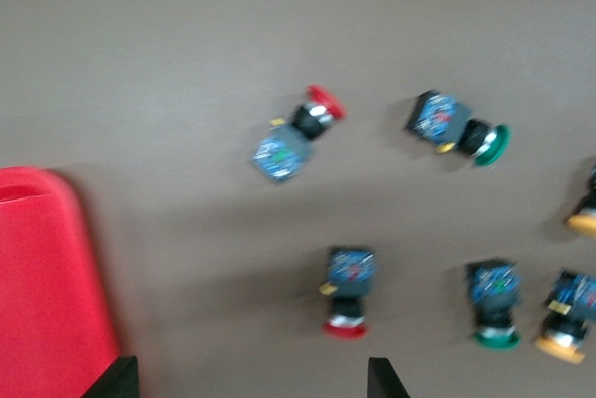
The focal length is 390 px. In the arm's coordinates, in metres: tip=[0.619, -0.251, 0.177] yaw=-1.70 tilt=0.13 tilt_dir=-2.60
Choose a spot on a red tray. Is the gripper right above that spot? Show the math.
Red tray: pixel (36, 340)
Where the gripper would land: (249, 249)
Gap right in the picture ≈ -0.190 m
Gap up in the picture ≈ -0.072 m
Picture right, in the arm's axes = (cos(yaw), sin(yaw)) = (cos(-1.70), sin(-1.70)) = (-0.129, -0.992)
Picture up, in the arm's axes = (-sin(yaw), cos(yaw)) = (0.992, -0.129)
Move = gap right × picture right + gap up × picture up = -0.190 × (-0.129, -0.992) + (-0.072) × (0.992, -0.129) = (-0.047, 0.198) m
New position = tip + move = (0.619, -0.251) + (-0.047, 0.198) = (0.572, -0.053) m
Length of the move = √((-0.047)² + 0.198²) = 0.204 m
Lined up (within 0.02 m)? 0.204 ≥ 0.02, so no
